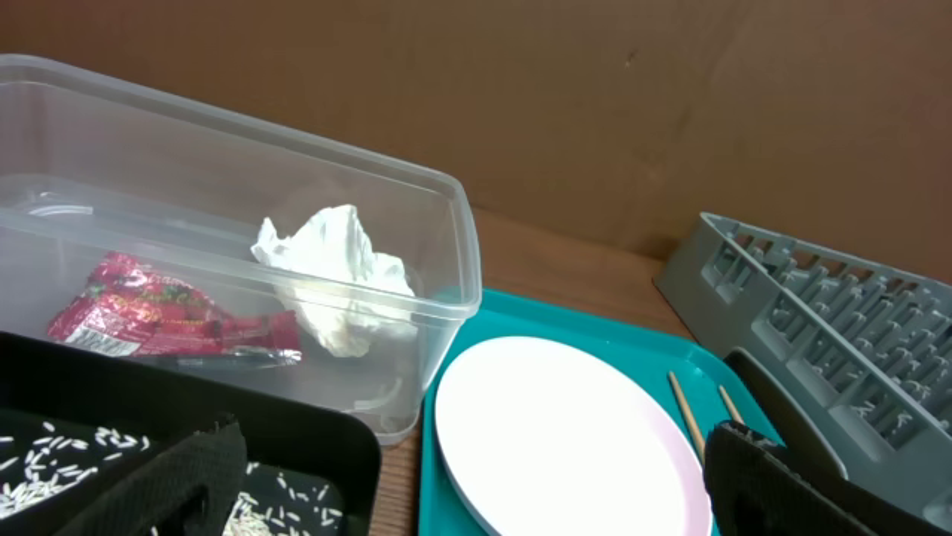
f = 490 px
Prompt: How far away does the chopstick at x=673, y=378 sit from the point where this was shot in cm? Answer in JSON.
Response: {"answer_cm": 43.7}

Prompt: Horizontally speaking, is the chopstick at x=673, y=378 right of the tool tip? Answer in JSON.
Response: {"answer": true}

